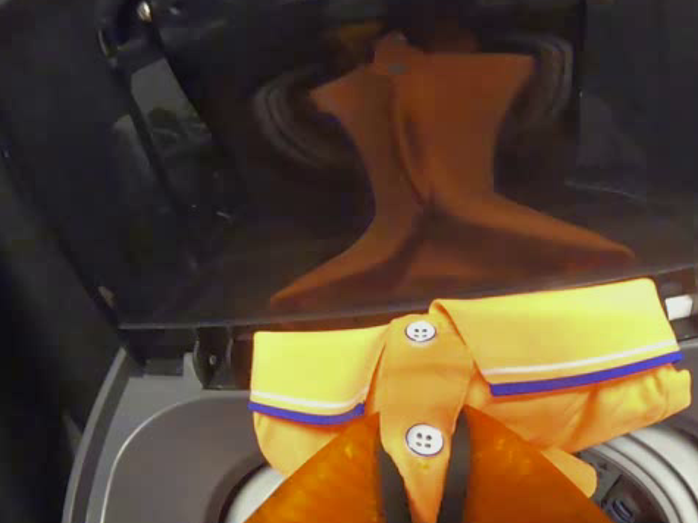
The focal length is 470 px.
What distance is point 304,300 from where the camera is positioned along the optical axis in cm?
21.1

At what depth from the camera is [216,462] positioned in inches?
9.25

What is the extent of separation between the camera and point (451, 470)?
108 mm

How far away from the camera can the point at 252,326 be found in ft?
0.724

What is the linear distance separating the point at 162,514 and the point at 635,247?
27.3 centimetres

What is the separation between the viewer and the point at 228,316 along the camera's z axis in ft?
0.736

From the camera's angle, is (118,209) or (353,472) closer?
(353,472)

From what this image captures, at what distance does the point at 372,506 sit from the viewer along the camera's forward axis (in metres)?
0.100

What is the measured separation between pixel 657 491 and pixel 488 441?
176 millimetres

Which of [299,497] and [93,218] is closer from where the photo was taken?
[299,497]

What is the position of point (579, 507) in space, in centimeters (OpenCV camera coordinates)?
(4.9, 6.8, 8.6)

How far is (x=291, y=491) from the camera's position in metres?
0.105

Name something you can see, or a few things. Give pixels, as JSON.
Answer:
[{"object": "lid", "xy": [426, 102]}, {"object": "orange polo shirt", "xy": [470, 366]}]

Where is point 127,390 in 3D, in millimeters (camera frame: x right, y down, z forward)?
(-124, 83, 232)

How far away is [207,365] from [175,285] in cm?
4.8

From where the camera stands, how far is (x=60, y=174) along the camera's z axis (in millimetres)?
183

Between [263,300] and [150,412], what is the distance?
3.69 inches
